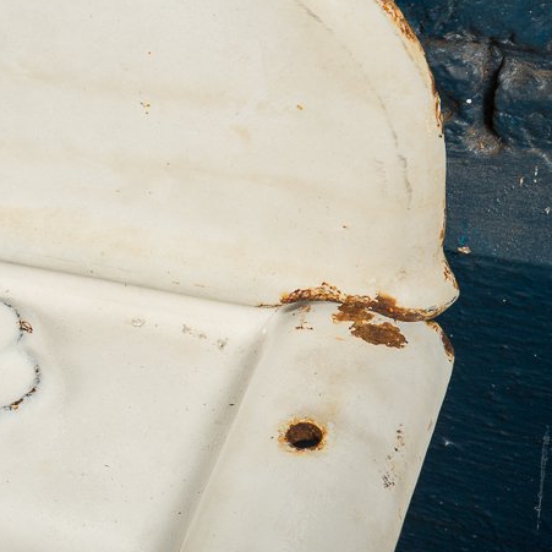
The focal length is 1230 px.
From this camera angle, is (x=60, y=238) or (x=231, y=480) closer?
(x=231, y=480)

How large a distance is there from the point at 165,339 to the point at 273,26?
174 millimetres

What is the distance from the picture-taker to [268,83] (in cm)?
65

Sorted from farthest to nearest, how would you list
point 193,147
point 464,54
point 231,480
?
1. point 464,54
2. point 193,147
3. point 231,480

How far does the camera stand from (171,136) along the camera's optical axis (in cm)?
68

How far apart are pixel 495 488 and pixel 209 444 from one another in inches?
14.7

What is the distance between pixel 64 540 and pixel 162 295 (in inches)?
7.0

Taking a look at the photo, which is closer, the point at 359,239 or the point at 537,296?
the point at 359,239

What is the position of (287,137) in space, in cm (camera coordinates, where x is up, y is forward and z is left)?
(7, 67, -1)

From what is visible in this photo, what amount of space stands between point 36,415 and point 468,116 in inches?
14.9

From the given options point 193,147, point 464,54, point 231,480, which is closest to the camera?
point 231,480

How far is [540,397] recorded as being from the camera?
88 cm

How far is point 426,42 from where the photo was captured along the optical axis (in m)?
0.81

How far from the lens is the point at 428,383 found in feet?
2.16

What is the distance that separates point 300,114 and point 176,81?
0.23 feet

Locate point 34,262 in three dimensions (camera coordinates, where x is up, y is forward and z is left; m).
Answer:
(0.01, 0.70, 0.14)

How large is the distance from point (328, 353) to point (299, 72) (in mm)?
147

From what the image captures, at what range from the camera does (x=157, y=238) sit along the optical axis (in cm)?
70

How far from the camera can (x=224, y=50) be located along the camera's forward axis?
0.65 m

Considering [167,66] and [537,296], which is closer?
[167,66]

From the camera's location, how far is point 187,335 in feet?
2.18

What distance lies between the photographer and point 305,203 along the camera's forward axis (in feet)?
2.23

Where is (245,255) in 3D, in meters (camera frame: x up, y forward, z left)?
(0.01, 0.69, 0.02)
